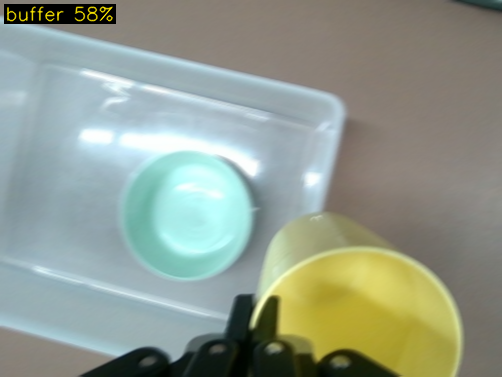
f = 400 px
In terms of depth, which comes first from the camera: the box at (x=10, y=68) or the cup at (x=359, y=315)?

The cup.

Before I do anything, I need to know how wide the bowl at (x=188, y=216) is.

5.3 inches.

